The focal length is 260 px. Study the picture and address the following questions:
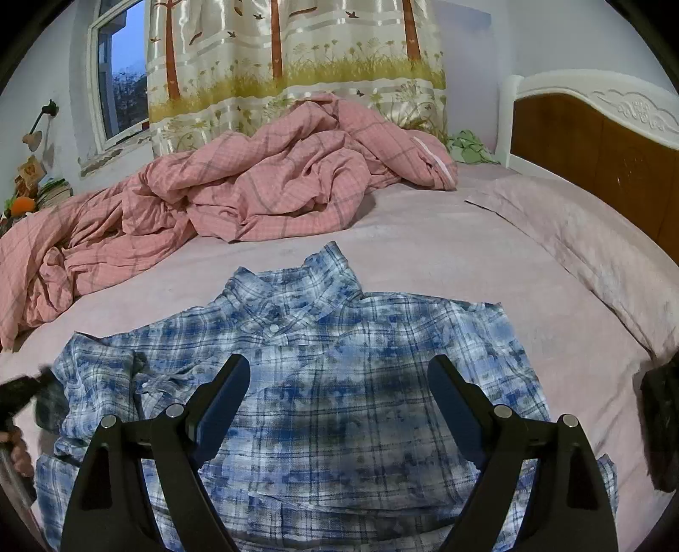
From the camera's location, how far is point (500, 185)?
51.1 centimetres

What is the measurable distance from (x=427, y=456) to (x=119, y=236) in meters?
0.751

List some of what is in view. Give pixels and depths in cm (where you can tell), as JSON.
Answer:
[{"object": "bed", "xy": [424, 254], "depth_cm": 41.2}, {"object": "shirt", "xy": [106, 382]}]

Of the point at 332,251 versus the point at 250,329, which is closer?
the point at 250,329

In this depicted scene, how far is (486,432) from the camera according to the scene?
6.1 cm

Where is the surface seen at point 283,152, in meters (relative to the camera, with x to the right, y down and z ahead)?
(-0.126, -0.302, 0.531)

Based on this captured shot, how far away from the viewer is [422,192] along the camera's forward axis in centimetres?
63.7

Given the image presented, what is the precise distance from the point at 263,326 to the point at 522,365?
311 millimetres

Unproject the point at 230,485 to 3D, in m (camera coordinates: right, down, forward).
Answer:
(-0.095, 0.176, 0.163)

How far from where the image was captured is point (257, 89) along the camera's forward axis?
77.0 centimetres

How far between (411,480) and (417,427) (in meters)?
0.050

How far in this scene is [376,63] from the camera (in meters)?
0.648

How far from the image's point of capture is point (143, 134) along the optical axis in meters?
0.810

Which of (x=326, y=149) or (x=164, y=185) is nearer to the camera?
(x=164, y=185)

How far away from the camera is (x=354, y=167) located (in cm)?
47.4

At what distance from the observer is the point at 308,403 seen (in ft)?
0.763

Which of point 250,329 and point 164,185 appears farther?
point 164,185

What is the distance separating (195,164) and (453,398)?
60.0 centimetres
